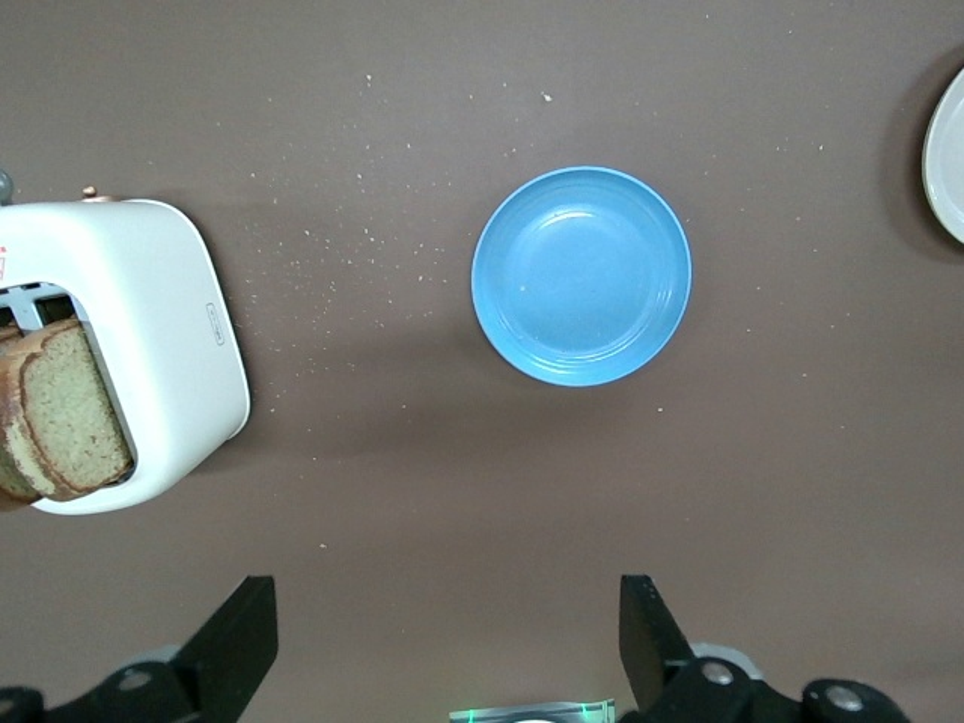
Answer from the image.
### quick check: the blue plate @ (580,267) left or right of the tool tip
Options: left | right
right

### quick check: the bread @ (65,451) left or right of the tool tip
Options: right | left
left

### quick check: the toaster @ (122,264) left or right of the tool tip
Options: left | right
left

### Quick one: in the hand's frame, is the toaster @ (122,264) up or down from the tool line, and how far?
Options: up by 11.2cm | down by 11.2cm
up by 11.2cm

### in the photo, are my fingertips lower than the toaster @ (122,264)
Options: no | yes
yes

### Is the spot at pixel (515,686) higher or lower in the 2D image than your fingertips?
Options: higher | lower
lower

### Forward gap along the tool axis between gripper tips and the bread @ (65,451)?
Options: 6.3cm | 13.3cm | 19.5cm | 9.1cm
19.5cm

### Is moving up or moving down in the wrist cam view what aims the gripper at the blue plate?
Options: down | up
up

